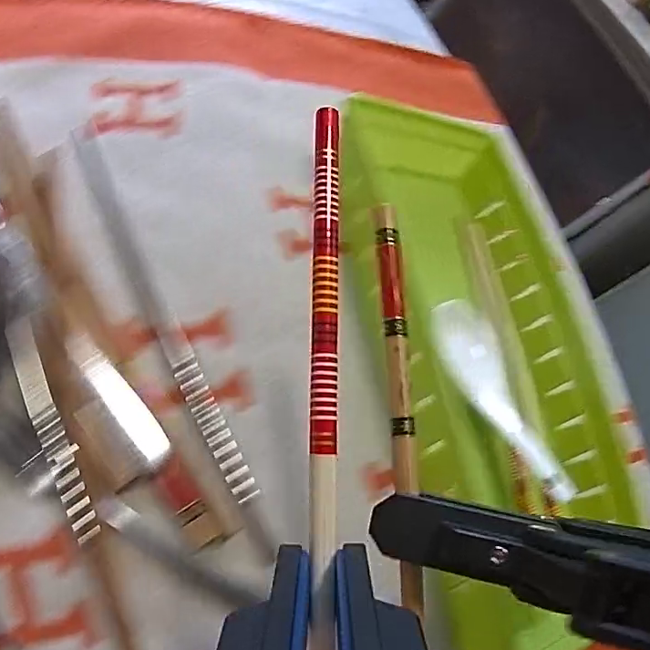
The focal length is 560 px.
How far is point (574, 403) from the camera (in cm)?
29.1
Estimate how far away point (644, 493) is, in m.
0.32
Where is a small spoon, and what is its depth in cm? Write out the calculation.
Position in the image: (467, 342)
Edges: (445, 302), (535, 475)
Apparent size = sqrt((535 - 445)**2 + (475 - 302)**2) = 195 px
True size ~ 10.3 cm
Depth = focal length * true size / apparent size = 560 * 10.3 / 195 = 29.6 cm
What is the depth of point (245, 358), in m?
0.23
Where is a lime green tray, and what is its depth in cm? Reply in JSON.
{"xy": [441, 173], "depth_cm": 34.1}
